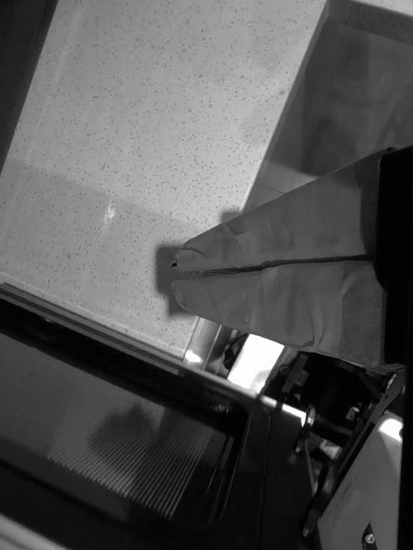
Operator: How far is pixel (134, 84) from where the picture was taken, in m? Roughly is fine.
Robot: around 0.40 m
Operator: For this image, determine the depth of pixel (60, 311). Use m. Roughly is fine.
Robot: around 0.41 m
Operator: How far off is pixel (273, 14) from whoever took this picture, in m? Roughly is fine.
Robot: around 0.38 m
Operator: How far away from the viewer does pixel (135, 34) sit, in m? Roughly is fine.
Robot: around 0.40 m
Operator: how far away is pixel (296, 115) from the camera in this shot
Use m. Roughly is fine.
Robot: around 0.38 m
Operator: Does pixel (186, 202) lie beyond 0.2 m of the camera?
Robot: yes
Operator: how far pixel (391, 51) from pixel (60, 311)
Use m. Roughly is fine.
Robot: around 0.40 m
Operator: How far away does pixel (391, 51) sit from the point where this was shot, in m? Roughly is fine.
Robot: around 0.38 m
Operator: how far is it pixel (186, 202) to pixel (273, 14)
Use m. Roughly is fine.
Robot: around 0.18 m
